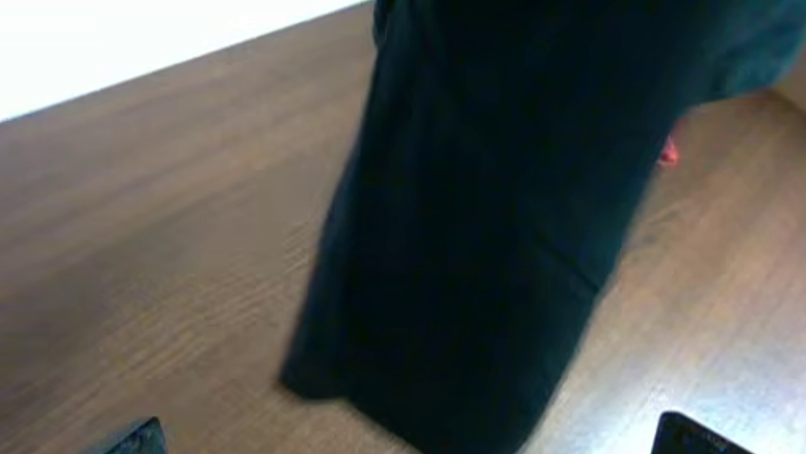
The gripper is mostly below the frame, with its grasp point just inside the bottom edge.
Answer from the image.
the dark cloth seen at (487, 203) relative to the jaws, all three axes please
Answer in millimetres. No need to be exact. Format: JSON Use signs: + is right and up and forward.
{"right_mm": 15, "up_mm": 37, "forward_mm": 24}
